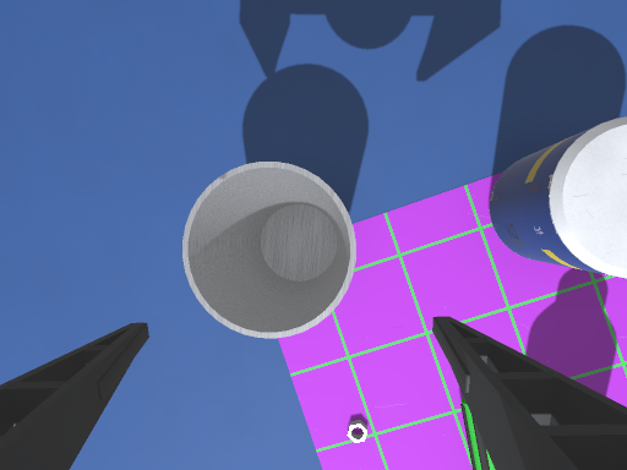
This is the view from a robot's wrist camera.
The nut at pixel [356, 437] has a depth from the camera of three hundred twenty-one millimetres.
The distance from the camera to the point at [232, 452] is three hundred thirty-seven millimetres.
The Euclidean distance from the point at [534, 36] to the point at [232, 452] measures three hundred seventy-one millimetres.
